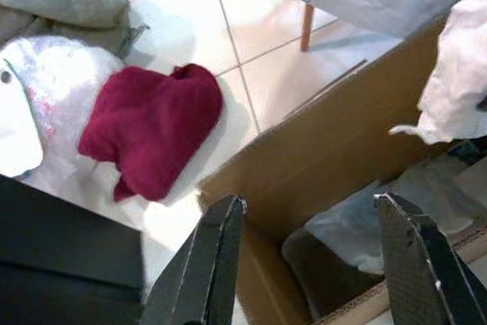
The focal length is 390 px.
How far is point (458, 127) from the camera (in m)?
0.309
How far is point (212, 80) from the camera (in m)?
0.971
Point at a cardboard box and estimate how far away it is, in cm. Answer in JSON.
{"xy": [308, 163], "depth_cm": 47.3}
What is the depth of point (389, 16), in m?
0.677
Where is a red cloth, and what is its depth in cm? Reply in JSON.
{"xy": [153, 118], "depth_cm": 84.1}
